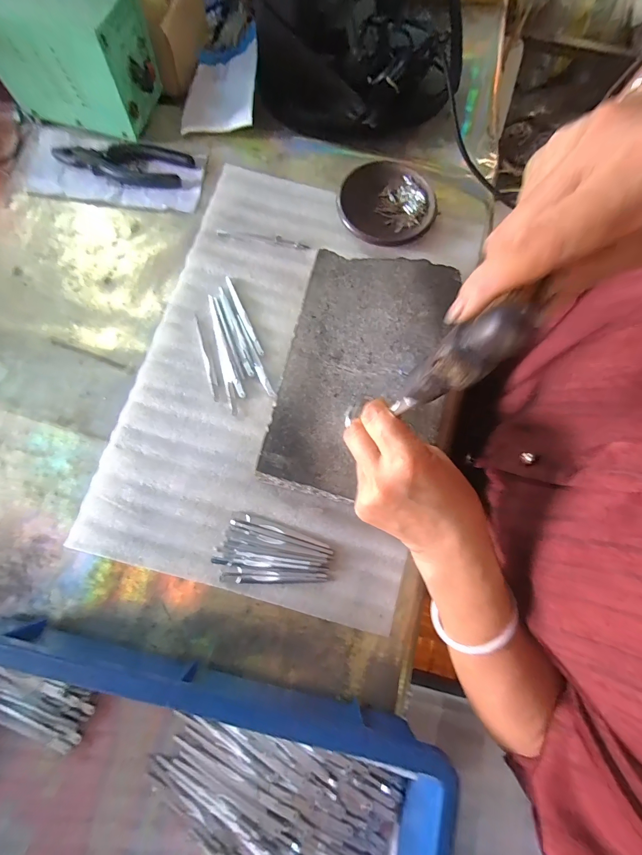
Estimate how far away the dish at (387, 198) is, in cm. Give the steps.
Edges: (337, 203), (436, 204)
True size across the view ≈ 11.7 cm
Apparent size = √((436 - 337)² + (204 - 203)²) = 99 px
Focal length ≈ 340 px
Distance from the camera = focal length × true size / apparent size = 340 × 11.7 / 99 = 40.2 cm
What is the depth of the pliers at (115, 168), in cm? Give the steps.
Edges: (52, 153), (199, 169)
True size across the view ≈ 17.9 cm
Apparent size = √((199 - 52)² + (169 - 153)²) = 148 px
Distance from the camera = focal length × true size / apparent size = 340 × 17.9 / 148 = 41.1 cm
